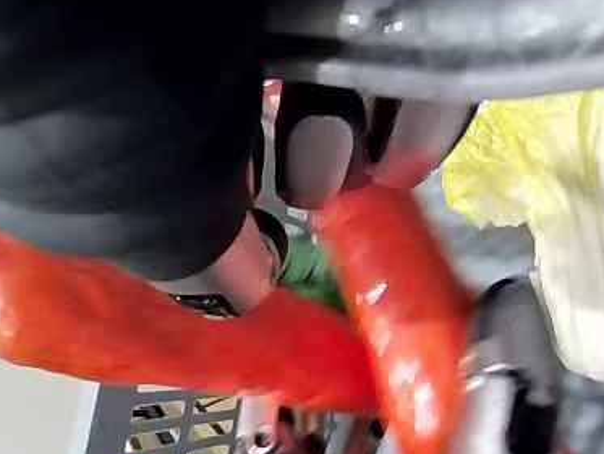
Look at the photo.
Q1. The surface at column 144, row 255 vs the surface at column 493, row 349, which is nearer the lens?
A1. the surface at column 144, row 255

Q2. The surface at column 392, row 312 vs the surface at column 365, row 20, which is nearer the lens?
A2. the surface at column 365, row 20

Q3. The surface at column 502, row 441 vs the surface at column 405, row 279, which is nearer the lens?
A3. the surface at column 502, row 441

